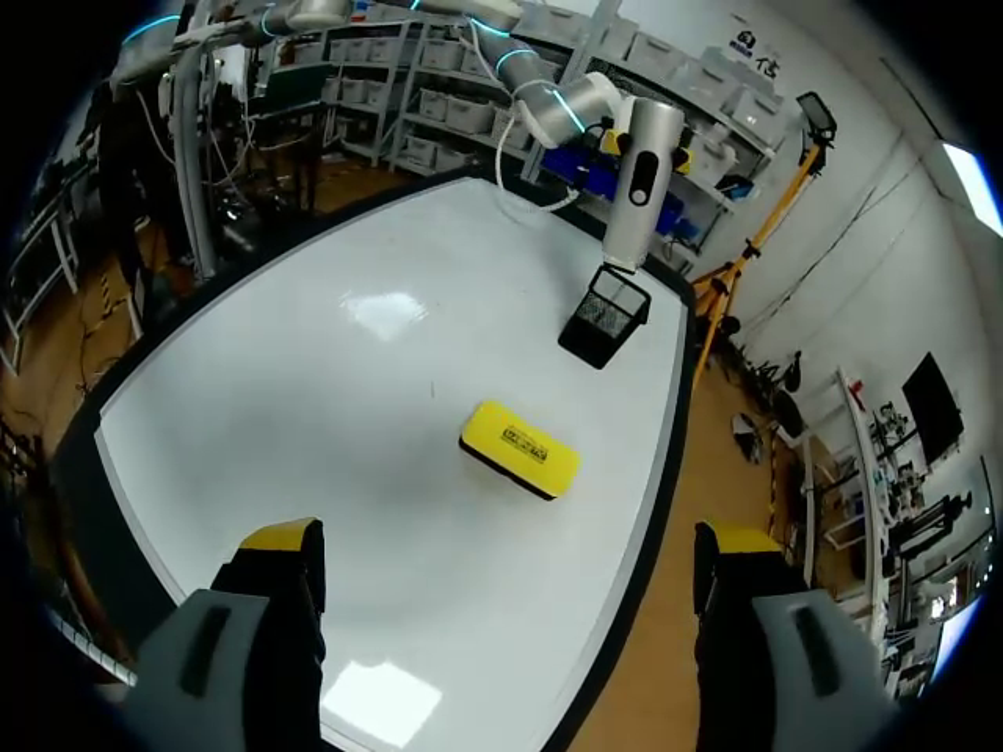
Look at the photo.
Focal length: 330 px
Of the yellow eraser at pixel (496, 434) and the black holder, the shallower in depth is the yellow eraser.
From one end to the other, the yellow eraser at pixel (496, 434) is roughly 0.109 m.
